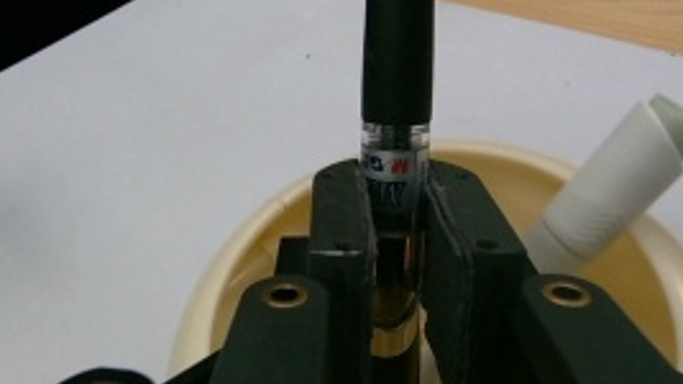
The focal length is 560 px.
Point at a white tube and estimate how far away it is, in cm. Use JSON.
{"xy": [617, 183], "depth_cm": 8.8}
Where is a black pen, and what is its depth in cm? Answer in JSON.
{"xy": [397, 29], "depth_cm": 8.7}
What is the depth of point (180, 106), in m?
0.35
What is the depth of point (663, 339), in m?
0.09
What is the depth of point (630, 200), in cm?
8.8
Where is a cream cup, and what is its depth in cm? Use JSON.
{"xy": [617, 236], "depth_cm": 9.2}
